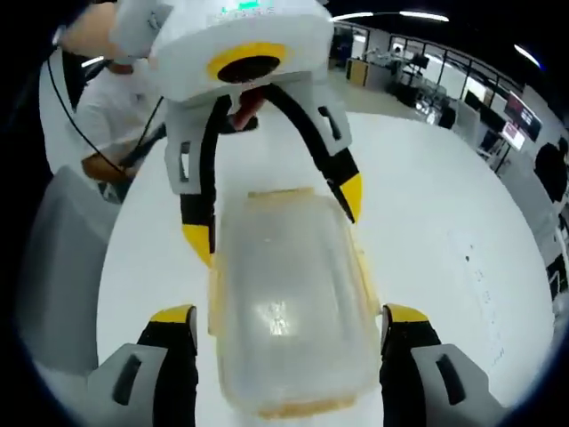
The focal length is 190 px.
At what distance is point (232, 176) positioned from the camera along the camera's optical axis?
0.991 ft

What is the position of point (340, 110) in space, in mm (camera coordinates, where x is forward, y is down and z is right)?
(110, -74, 37)

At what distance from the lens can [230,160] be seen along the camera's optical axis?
0.33 metres

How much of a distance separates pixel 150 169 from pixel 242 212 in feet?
0.91

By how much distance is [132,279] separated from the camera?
0.19 metres

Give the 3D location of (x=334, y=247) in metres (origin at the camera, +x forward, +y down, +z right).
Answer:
(0.216, 0.034, 0.056)

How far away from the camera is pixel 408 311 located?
0.263 ft

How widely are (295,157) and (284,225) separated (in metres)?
0.16

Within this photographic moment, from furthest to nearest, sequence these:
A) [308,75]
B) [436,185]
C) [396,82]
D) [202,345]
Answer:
1. [396,82]
2. [436,185]
3. [202,345]
4. [308,75]

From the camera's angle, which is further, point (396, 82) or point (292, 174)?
point (396, 82)

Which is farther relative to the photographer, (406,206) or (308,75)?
(406,206)

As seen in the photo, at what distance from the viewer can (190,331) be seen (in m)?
0.07

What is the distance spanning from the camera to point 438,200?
27.5 centimetres

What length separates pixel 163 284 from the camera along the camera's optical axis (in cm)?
18.9

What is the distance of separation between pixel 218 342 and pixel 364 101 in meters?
3.83

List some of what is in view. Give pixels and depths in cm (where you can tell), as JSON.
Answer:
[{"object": "container", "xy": [290, 302], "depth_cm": 17.9}, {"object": "grey chair", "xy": [53, 267]}]

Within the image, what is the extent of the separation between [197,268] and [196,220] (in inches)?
4.19

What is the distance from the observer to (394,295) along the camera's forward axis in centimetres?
18.1
